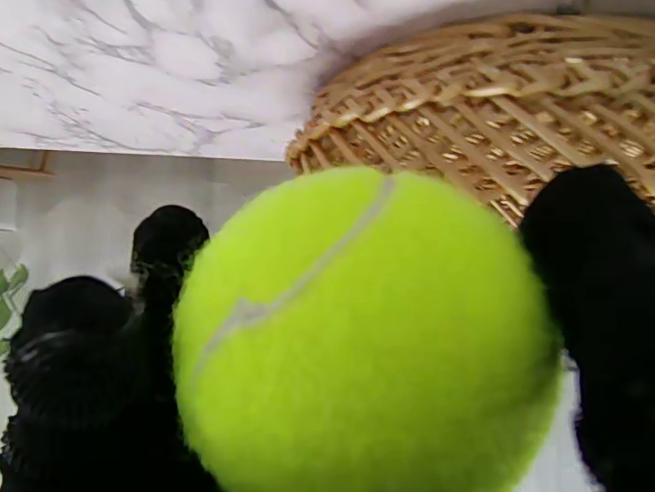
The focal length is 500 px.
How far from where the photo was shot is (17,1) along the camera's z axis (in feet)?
0.583

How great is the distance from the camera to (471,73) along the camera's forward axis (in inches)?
7.06

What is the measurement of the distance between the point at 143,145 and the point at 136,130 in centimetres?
4.6

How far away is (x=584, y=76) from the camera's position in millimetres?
171

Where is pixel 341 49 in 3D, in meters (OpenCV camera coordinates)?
(0.005, -0.085, 0.221)

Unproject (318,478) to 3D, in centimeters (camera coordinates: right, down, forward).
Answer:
(-0.1, 3.4, 7.1)

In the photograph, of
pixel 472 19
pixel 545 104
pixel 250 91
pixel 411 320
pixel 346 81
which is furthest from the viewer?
pixel 250 91

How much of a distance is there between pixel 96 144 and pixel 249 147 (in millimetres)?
119

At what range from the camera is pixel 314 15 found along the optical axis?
0.192 metres

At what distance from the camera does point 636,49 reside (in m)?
0.183

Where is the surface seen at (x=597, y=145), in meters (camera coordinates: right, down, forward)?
(0.086, -0.032, 0.170)

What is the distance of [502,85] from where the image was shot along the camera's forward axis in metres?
0.173

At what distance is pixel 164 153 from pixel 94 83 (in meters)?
0.147

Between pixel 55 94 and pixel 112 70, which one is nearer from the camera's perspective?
pixel 112 70

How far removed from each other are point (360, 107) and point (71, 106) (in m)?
0.195

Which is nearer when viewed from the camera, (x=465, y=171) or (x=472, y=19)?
(x=465, y=171)

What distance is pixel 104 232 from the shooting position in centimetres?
60.8

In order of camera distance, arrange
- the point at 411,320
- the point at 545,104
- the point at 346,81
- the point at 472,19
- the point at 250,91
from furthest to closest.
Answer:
the point at 250,91, the point at 346,81, the point at 472,19, the point at 545,104, the point at 411,320

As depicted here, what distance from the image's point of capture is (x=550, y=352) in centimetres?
7.8

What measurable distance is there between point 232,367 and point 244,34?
6.73 inches

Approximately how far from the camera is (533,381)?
0.250ft

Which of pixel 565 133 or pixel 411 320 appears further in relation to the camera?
pixel 565 133
